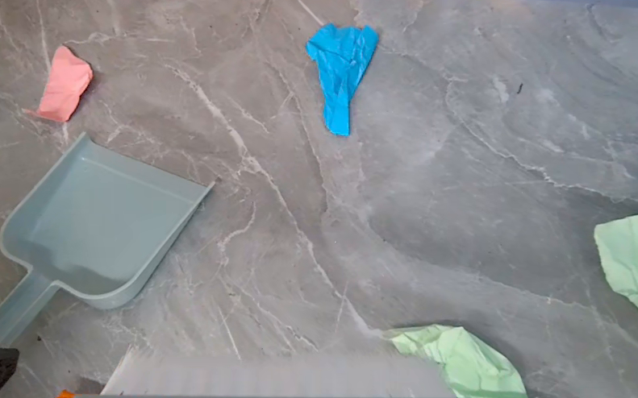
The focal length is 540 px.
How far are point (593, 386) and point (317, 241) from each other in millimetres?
177

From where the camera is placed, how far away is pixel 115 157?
42.5cm

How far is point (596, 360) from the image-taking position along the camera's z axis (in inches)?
12.53

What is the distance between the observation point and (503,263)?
1.153 ft

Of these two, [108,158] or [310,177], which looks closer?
[310,177]

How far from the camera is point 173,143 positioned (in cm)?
42.8

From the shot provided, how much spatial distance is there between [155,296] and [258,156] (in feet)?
0.40

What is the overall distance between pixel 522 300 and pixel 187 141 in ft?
0.86

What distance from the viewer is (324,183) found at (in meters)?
0.40

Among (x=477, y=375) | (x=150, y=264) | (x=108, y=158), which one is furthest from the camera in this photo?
(x=108, y=158)

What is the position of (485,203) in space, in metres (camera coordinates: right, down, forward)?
(0.109, 0.002, 0.374)

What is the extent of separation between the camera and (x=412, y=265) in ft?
1.17

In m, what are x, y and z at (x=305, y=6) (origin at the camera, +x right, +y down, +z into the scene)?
(-0.015, -0.163, 0.491)

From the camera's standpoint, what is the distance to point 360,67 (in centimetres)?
43.7

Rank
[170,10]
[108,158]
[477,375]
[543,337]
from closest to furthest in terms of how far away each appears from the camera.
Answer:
[477,375] < [543,337] < [108,158] < [170,10]

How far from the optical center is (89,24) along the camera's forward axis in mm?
513

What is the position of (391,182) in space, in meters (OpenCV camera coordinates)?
(0.049, -0.011, 0.389)

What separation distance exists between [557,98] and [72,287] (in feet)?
1.22

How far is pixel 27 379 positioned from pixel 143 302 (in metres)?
0.09

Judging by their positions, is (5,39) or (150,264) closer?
(150,264)

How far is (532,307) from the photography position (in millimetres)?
337

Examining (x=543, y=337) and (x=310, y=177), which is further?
(x=310, y=177)

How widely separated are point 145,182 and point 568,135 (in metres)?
0.31
